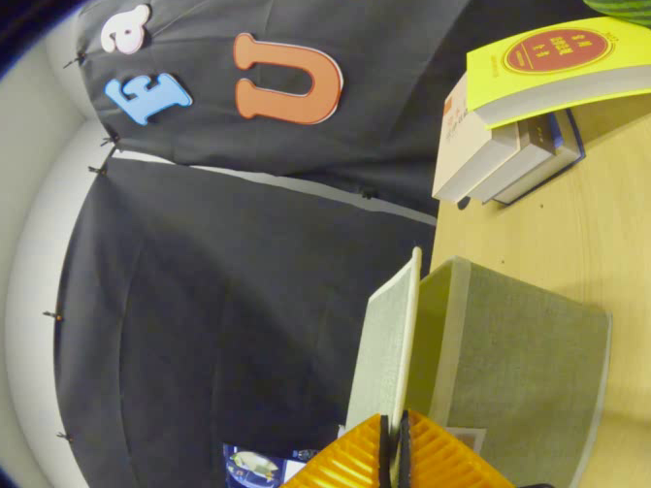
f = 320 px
[request] Range to the spot at pixel (369, 295)?
[reply] approximately 985 mm
[request] Range to the grey-green fabric storage box at (526, 366)?
[reply] approximately 161 mm
[request] Range to the spot at pixel (397, 140)?
[reply] approximately 778 mm
[request] Range to the spot at pixel (312, 436)?
[reply] approximately 913 mm
